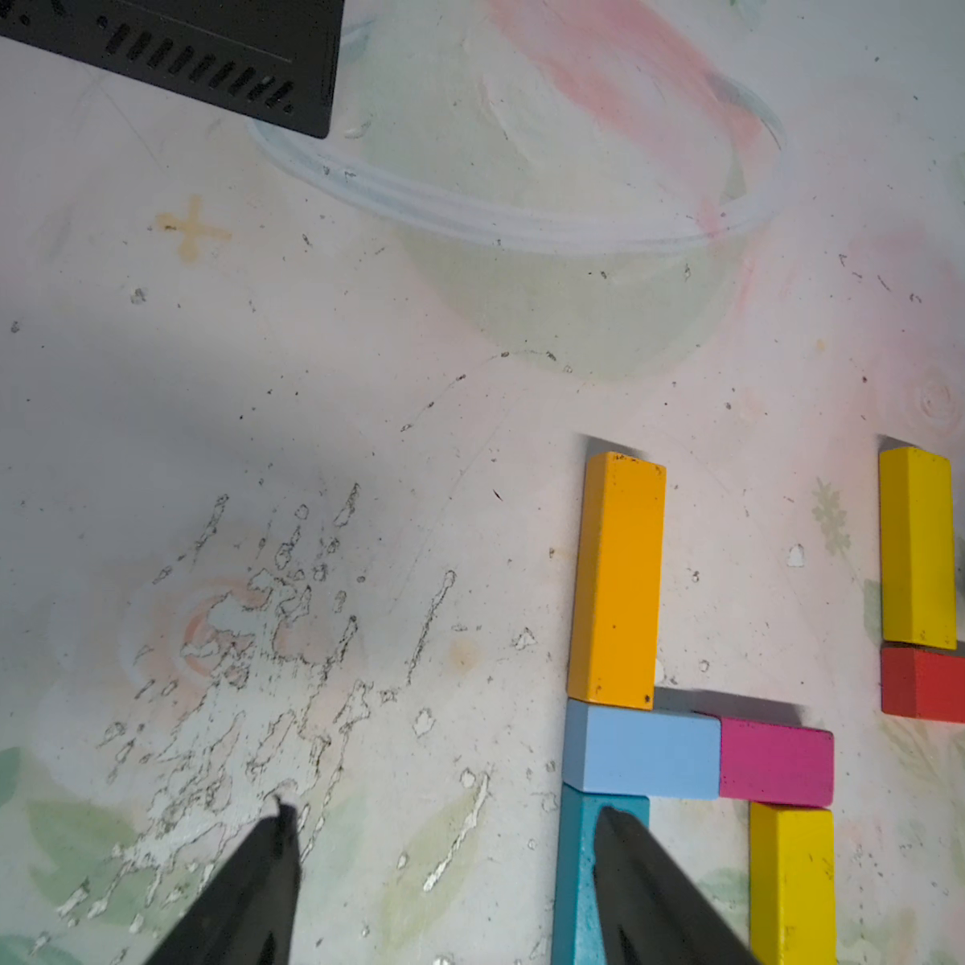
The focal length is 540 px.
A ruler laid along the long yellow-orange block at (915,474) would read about 0.088 metres.
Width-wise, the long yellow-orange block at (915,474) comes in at 0.035 metres.
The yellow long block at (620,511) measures 0.032 metres across.
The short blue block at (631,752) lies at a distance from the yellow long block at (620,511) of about 0.083 metres.
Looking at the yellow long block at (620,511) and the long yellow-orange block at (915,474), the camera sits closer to the yellow long block.
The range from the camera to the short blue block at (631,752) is 0.197 metres.
